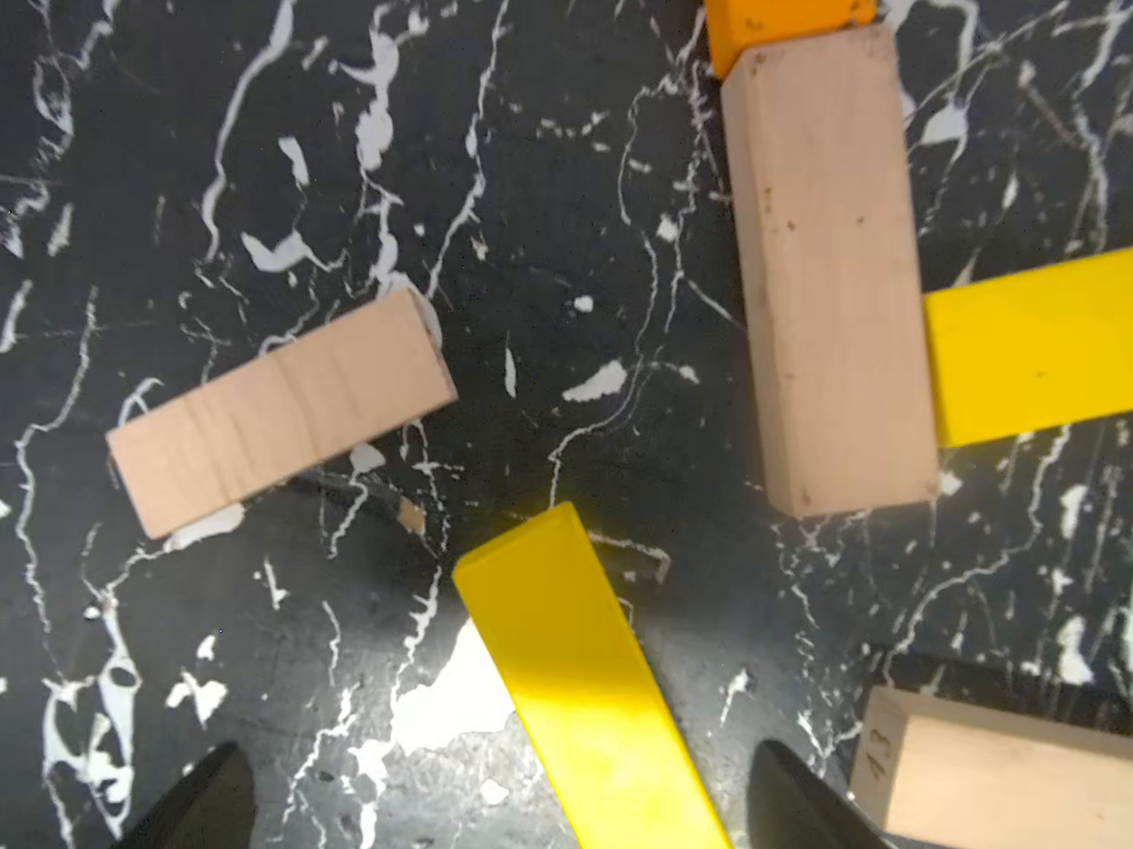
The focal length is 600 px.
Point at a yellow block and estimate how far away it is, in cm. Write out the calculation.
Pixel: (532, 580)
Opposite edges: (542, 763), (665, 705)
Apparent span = sqrt((665 - 542)^2 + (763 - 705)^2) = 136 px
Actual span ≈ 2.8 cm
Depth = focal length * actual span / apparent span = 600 * 2.8 / 136 = 12.4 cm
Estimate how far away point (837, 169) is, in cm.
11.4
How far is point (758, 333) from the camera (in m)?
0.127
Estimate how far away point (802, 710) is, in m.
0.138
